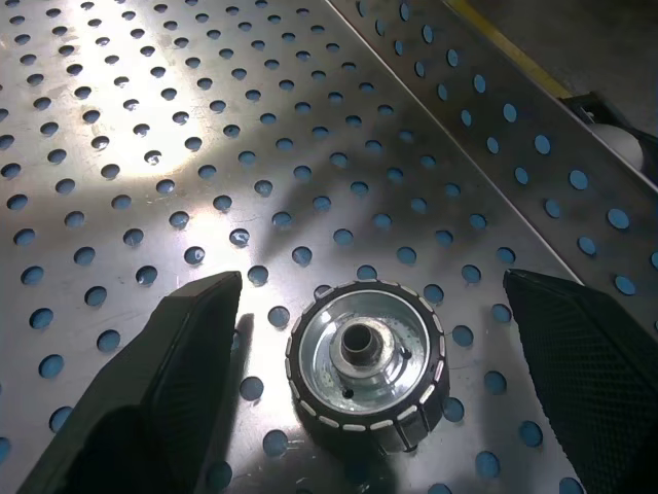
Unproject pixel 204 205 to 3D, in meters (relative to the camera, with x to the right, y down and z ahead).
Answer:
(-0.041, -0.015, 0.131)

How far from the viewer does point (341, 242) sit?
4.97 inches

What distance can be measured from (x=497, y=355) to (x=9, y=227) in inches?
5.92

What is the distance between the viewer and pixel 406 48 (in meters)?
0.162

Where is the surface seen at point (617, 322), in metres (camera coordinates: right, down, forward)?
(0.049, 0.012, 0.068)

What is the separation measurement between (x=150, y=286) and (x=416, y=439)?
8.4cm

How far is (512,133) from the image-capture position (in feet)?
0.437

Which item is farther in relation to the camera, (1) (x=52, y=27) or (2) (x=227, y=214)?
(1) (x=52, y=27)

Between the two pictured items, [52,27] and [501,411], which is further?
[52,27]

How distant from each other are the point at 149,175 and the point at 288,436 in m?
0.096

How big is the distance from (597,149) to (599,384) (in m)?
0.077

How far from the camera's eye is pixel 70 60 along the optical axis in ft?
0.544

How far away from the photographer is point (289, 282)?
0.118 metres

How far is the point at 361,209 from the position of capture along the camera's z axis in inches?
5.20

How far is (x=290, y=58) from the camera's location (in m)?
0.169

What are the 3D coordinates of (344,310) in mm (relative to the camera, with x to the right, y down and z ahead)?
(3, 14, 94)

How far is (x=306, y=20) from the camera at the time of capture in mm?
183

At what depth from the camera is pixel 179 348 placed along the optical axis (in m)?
0.066

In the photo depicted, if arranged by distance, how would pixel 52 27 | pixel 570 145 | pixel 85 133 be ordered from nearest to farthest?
pixel 570 145
pixel 85 133
pixel 52 27

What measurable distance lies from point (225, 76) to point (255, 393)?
124 millimetres

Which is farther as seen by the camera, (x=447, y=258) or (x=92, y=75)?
(x=92, y=75)

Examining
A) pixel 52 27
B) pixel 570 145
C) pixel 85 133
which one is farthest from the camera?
pixel 52 27

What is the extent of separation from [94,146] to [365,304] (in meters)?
0.116
